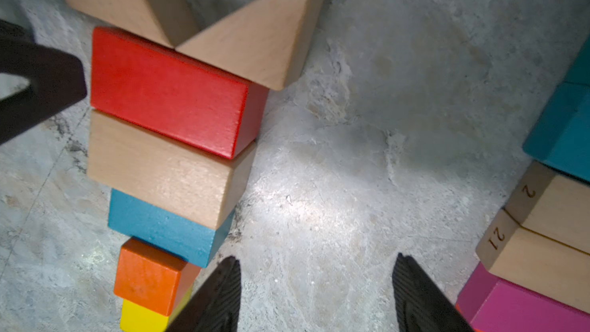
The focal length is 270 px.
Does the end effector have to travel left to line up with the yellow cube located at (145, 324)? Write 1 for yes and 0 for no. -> 1
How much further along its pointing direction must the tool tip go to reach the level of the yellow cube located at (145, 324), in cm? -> 1.8
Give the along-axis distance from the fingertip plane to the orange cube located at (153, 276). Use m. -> 0.020
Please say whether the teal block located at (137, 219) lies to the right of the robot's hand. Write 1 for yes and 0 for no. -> 0
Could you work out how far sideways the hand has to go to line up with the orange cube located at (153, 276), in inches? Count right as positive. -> -2.9
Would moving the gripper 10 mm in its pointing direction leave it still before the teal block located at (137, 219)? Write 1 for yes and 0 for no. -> 1
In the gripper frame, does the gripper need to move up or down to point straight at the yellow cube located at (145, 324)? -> down
